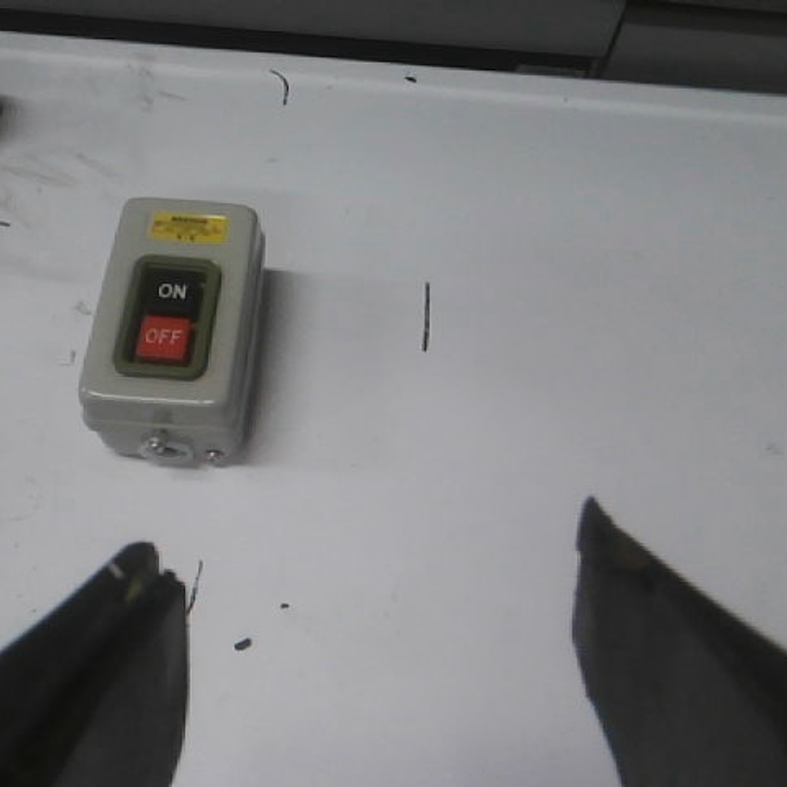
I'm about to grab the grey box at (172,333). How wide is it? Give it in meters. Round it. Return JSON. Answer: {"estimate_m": 0.06}
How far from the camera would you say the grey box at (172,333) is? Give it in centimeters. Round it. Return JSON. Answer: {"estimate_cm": 30}
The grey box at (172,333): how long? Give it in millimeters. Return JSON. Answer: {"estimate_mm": 107}
